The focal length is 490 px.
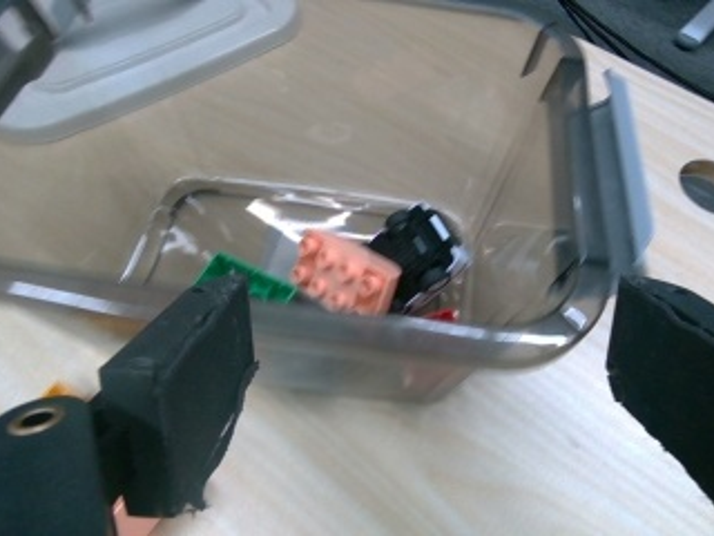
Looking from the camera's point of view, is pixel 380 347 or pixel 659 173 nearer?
pixel 380 347

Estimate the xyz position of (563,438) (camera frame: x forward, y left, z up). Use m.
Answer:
(0.239, -0.105, -0.087)

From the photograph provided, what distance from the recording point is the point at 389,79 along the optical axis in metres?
0.362

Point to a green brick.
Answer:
(244,278)

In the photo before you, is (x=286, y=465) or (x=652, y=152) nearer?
(x=286, y=465)

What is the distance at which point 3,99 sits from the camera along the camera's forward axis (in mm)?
209

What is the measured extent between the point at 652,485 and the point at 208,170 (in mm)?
311

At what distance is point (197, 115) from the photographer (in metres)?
0.351

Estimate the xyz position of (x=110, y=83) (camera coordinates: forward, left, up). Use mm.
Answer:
(353, 174, 131)

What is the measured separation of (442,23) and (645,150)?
0.694 ft

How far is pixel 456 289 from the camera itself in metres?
0.268

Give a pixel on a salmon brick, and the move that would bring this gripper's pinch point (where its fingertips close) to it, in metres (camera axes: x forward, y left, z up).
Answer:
[346, 273], offset (0.130, 0.020, 0.004)

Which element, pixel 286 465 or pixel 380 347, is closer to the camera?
pixel 380 347

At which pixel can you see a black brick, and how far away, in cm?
(422,246), 23.7 cm

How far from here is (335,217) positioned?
303 millimetres

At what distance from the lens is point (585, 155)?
16.3 centimetres

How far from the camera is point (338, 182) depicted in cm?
32.0

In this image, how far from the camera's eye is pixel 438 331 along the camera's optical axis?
12.8 centimetres

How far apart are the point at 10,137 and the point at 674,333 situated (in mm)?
394

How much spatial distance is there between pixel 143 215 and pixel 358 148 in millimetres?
144
